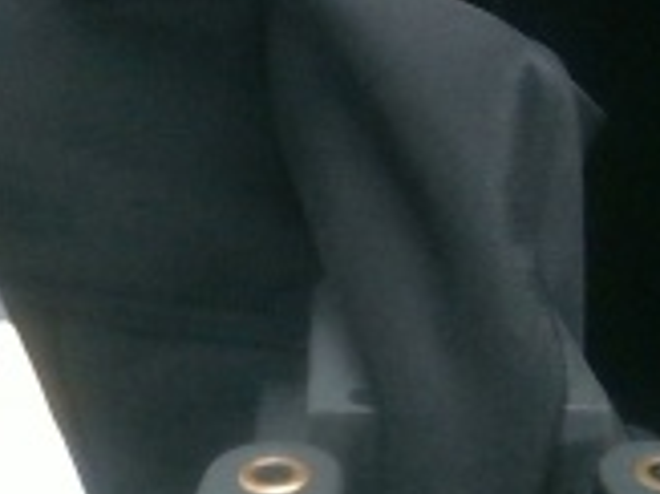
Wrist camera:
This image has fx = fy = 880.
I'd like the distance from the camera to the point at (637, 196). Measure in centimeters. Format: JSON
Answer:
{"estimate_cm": 125.7}
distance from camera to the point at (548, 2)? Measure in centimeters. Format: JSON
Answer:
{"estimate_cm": 137.5}
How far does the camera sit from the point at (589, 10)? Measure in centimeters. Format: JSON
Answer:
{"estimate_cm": 131.0}
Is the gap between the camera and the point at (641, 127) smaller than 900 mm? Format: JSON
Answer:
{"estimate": false}
